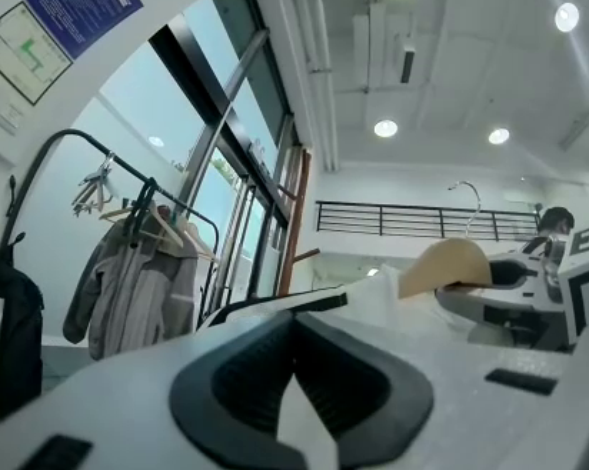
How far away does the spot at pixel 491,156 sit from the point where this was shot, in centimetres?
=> 467.6
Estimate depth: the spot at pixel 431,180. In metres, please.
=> 5.102
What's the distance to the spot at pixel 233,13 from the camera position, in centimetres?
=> 170.1
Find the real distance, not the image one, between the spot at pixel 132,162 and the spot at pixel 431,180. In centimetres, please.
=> 623.0
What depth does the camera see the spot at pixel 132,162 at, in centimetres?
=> 104.4
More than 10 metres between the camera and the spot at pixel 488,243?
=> no
